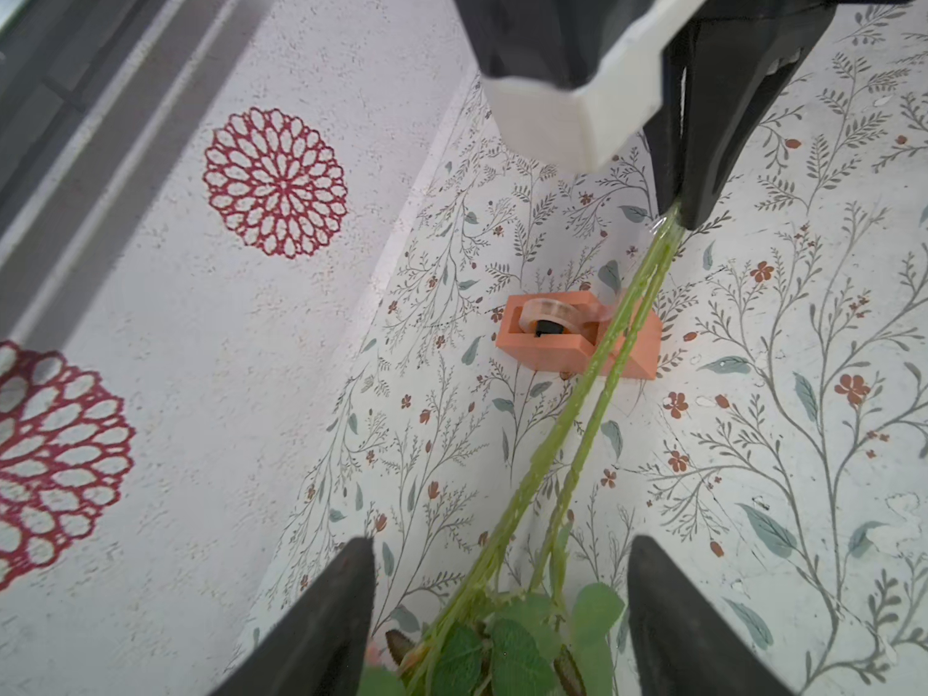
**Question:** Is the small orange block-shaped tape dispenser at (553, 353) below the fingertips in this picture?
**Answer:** no

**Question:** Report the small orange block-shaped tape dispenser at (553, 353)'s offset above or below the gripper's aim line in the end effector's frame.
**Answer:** down by 7.5 centimetres

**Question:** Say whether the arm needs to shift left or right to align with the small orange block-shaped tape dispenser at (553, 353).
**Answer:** right

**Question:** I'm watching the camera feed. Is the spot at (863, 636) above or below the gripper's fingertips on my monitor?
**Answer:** below

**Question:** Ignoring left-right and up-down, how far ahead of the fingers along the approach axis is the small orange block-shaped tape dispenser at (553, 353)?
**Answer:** 21.1 centimetres

